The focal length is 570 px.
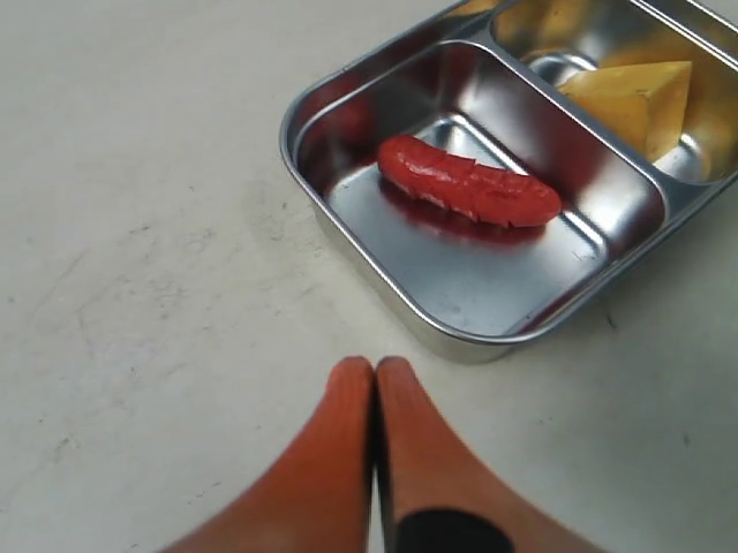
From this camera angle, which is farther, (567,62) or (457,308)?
(567,62)

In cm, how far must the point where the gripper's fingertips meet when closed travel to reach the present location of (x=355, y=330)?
14.9

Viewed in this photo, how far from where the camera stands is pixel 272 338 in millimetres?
266

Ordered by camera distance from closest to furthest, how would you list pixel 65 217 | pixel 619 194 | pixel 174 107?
pixel 619 194, pixel 65 217, pixel 174 107

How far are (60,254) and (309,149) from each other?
140 millimetres

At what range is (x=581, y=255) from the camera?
0.937 feet

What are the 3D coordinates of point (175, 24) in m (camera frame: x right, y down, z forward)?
(-0.127, -0.150, 0.380)

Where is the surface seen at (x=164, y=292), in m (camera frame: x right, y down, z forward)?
(-0.099, 0.020, 0.279)

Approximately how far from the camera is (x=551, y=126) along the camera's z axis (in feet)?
0.91

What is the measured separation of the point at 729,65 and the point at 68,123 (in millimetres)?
359

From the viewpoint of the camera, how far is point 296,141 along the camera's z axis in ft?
0.84

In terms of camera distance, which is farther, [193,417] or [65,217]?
[65,217]

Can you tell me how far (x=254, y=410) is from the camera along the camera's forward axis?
250 mm

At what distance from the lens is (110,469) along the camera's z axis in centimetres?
23.8

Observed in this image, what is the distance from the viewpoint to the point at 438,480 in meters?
0.07

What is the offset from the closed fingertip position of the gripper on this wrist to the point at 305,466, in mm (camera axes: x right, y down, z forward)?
(-10, -3, -43)

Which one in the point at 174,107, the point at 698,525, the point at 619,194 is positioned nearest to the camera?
the point at 698,525

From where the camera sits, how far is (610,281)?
0.21 meters

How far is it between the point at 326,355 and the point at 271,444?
0.04 meters

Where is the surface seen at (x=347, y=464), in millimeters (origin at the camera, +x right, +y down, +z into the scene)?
(-3, 29, 77)

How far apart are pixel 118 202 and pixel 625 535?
0.28 m

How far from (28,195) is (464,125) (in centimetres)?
24.3

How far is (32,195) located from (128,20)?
14.6 cm

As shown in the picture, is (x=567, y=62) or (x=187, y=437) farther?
(x=567, y=62)

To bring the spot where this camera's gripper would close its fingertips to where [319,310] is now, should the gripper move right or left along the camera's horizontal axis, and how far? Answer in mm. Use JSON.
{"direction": "left", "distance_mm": 25}

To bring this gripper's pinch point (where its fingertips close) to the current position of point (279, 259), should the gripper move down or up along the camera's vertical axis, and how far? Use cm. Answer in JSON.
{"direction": "up", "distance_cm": 2.7}

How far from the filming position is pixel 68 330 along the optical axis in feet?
0.88
